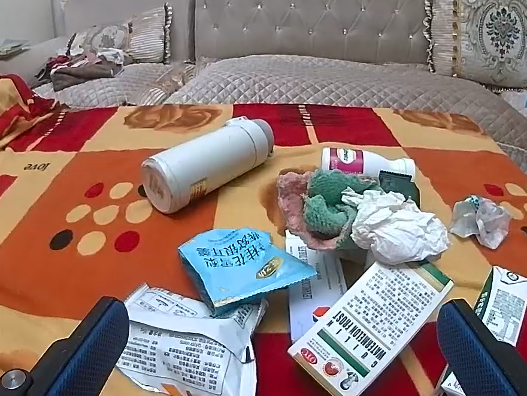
Pushing the white wrapper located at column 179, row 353 to the white bottle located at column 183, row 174 moves it, in depth from the camera, farther
The vertical direction in the picture that takes the blue packet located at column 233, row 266 to the white wrapper is down.
For the white wrapper to be centred across the width of the image, it must move to the right.
From the white bottle located at column 183, row 174, the spot where the blue packet located at column 233, row 266 is lies, in the camera's frame, 6.3 cm right, 7.7 cm down and 8.6 cm back.
